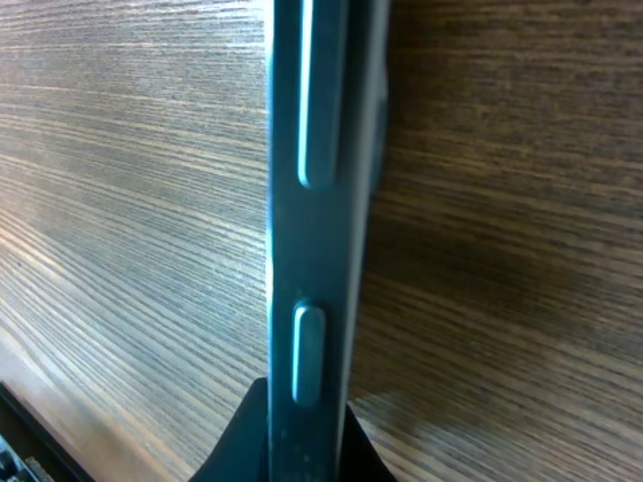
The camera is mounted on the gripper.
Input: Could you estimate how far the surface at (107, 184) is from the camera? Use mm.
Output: I'd say 161 mm.
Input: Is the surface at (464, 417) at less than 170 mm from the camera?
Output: yes
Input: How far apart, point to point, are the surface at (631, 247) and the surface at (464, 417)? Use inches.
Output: Approximately 2.1 in.
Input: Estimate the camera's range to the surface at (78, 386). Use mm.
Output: Its depth is about 271 mm.
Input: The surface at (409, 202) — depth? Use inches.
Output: It's 3.6 in away.
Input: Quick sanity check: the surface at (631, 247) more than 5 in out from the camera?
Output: no
